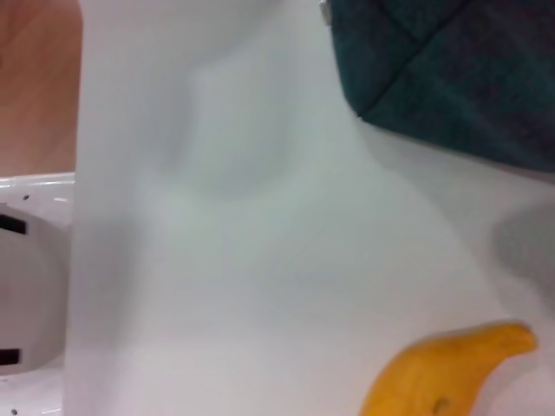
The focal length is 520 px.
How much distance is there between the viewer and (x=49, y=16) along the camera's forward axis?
132.4 centimetres

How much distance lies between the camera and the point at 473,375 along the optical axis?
221 millimetres

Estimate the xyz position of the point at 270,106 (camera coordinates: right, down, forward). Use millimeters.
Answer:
(-7, -53, 268)

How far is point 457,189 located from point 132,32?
0.187 metres

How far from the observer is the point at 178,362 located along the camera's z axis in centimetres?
24.8

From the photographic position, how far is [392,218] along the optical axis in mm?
251

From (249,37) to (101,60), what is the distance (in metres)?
0.079

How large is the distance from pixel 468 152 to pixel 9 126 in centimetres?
129.2

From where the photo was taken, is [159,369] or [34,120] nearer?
[159,369]

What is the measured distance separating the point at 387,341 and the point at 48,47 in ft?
4.330

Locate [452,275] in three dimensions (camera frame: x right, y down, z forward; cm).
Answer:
(7.8, 3.0, 24.3)

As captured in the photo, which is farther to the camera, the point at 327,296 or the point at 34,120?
the point at 34,120

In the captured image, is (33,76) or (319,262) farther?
(33,76)

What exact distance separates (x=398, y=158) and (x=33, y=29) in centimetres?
133.4

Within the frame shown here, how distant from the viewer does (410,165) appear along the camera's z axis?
25.5 centimetres

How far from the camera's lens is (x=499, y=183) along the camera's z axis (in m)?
0.250

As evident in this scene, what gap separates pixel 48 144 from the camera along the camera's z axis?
1.261 m

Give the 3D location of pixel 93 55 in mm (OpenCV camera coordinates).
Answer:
(-101, -83, 283)

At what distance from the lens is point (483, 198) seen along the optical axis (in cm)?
24.9

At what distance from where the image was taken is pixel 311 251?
0.251m

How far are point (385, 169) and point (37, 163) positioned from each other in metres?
1.186
